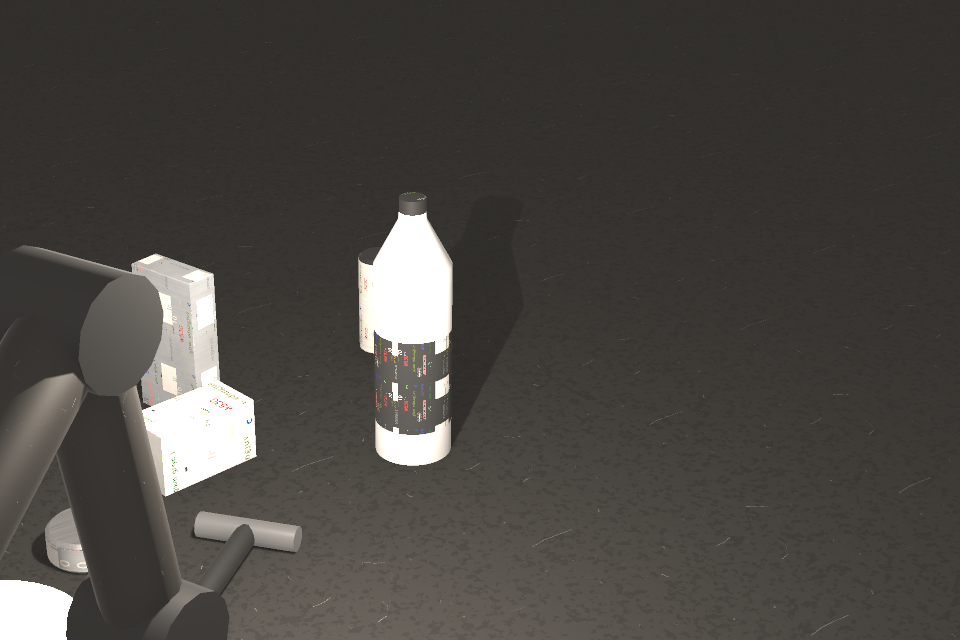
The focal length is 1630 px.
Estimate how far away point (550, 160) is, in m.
2.79
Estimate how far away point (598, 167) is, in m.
2.77
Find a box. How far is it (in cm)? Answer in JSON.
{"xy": [182, 329], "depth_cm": 189.1}
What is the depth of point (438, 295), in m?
1.78
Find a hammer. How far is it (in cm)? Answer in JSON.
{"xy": [240, 543], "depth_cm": 166.9}
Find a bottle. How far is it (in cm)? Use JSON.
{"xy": [412, 339], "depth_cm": 179.2}
